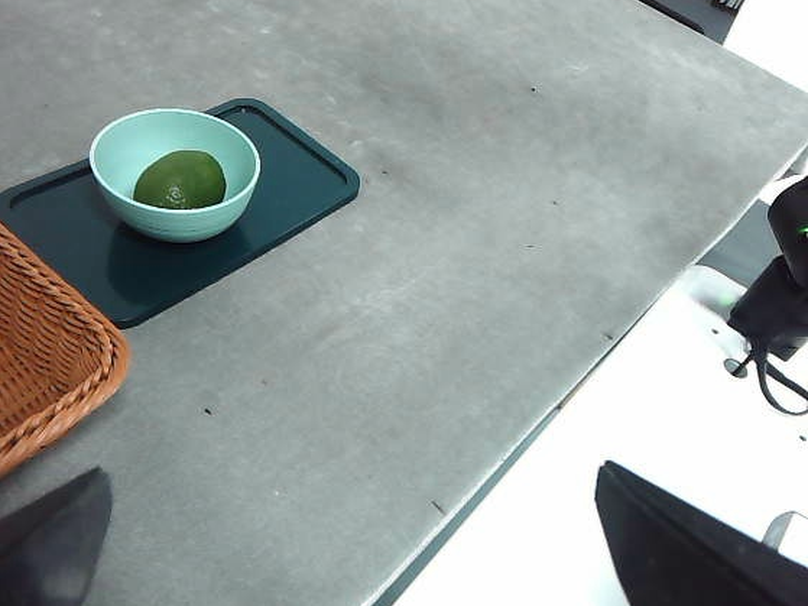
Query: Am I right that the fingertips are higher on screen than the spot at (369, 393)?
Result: No.
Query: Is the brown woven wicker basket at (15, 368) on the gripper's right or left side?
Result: For alignment with the brown woven wicker basket at (15, 368), the direction of travel is left.
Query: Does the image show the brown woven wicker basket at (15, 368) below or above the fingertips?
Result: In the image, the brown woven wicker basket at (15, 368) is above the fingertips.
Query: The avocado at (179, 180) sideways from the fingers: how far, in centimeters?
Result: The lateral shift required before the jaws line up with the avocado at (179, 180) is 13.3 cm to the left.
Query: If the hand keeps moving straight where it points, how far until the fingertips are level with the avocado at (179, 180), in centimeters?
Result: Counting only the direction the gripper points, the avocado at (179, 180) is ahead of the jaw tips by 39.2 cm.
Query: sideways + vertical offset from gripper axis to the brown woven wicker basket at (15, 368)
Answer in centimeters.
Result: In the gripper's frame, pointing the fingers straight at the brown woven wicker basket at (15, 368) calls for a shift of 21.2 cm to the left and 9.7 cm down.
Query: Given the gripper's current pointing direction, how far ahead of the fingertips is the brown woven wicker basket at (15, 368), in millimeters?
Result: Projected onto the approach axis, the distance from the fingertips to the brown woven wicker basket at (15, 368) comes to 268 mm.
